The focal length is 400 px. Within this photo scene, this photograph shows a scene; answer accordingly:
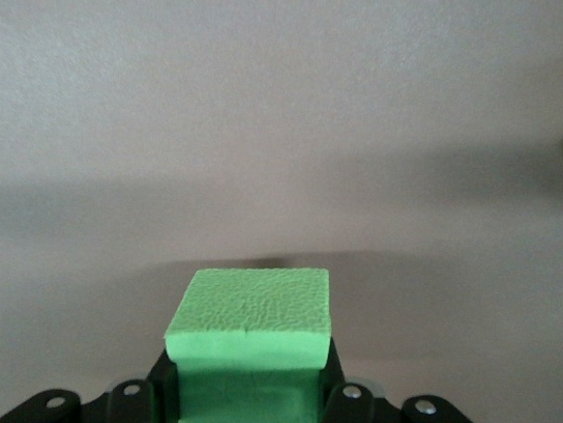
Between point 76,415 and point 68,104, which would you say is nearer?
point 76,415

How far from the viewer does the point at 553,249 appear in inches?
8.96

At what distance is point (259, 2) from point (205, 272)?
13.2 cm

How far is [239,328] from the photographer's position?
0.13 m

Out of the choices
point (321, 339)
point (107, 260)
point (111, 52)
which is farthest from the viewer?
point (107, 260)

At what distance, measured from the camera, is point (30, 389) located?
0.793ft

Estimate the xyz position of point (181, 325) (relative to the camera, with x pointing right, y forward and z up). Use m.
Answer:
(-0.034, 0.137, -0.039)

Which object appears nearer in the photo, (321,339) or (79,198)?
(321,339)

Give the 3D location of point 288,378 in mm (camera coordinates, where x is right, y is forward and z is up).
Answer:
(2, 133, -56)

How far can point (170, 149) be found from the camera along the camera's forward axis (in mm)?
211

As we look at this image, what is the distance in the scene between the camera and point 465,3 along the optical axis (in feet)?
0.65

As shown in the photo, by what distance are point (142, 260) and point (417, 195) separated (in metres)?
0.16

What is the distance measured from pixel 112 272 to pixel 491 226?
0.704 ft

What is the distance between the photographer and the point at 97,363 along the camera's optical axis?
23.8 cm

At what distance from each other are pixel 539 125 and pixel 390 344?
14.6cm

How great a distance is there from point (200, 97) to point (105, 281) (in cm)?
11.6

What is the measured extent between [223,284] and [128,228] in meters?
0.08

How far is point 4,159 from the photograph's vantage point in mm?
210

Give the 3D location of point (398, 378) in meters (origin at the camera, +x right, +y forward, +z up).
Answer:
(0.072, 0.244, -0.103)

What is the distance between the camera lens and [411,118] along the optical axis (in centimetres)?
21.0

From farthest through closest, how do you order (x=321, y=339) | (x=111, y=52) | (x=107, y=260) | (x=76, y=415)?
(x=107, y=260)
(x=111, y=52)
(x=321, y=339)
(x=76, y=415)

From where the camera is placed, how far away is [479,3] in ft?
0.65
